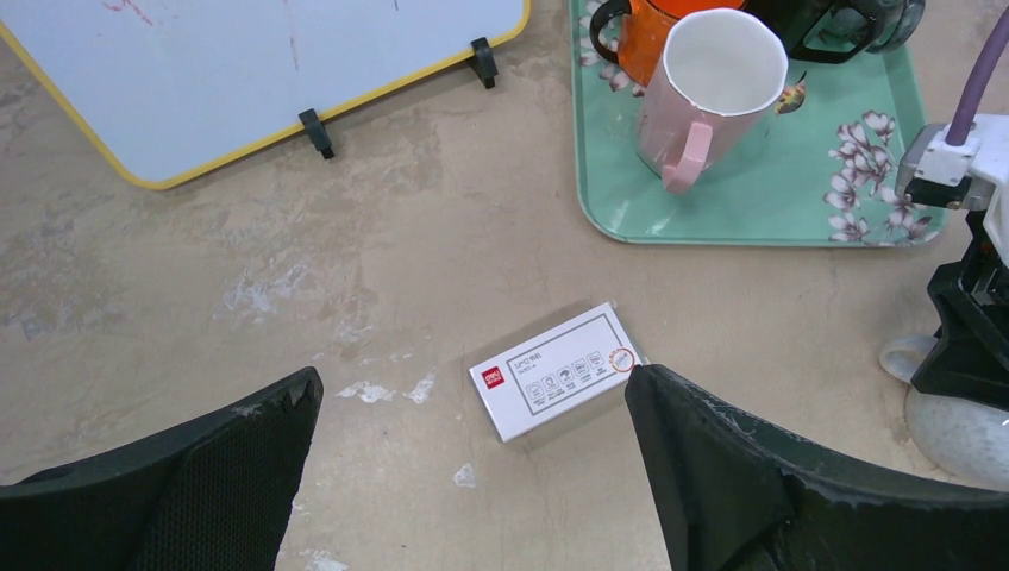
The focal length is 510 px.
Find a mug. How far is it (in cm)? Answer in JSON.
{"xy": [716, 86], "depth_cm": 35.8}
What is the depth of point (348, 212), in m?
0.416
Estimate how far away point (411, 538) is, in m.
0.352
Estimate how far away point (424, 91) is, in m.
0.449
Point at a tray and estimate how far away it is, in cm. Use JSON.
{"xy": [796, 190], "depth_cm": 43.1}
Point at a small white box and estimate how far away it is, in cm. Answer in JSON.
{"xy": [580, 357], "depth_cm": 35.4}
